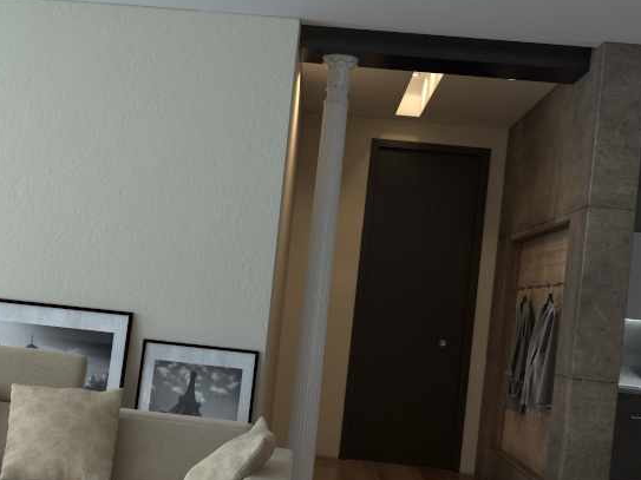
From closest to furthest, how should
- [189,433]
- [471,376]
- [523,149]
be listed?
[189,433], [523,149], [471,376]

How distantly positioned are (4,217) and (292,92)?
6.26ft

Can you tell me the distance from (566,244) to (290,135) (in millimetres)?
1992

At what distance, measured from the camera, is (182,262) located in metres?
6.26

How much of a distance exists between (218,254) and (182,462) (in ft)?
6.35

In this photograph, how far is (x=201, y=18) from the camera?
250 inches

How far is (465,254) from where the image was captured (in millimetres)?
9298

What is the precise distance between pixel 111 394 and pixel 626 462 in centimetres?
519

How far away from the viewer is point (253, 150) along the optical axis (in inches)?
248

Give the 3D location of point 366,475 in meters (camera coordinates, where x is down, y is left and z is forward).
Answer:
(1.87, -0.36, 8.30)

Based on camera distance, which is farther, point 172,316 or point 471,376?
point 471,376

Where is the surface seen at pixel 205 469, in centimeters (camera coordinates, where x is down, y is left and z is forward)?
(92, 46, 415)

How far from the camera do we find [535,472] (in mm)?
7313

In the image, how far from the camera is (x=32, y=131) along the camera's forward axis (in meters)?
6.30

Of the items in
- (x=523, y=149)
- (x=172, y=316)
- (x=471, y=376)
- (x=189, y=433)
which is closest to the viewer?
(x=189, y=433)

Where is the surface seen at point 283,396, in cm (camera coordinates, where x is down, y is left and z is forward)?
(137, 32, 910)

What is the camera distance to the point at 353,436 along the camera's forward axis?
9.18 m

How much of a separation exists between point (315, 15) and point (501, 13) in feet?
3.51

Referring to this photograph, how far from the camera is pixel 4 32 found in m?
6.34

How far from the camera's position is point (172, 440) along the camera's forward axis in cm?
460

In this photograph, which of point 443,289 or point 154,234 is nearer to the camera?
point 154,234

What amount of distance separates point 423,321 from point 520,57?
3.20 meters

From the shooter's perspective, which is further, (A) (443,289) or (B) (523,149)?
(A) (443,289)
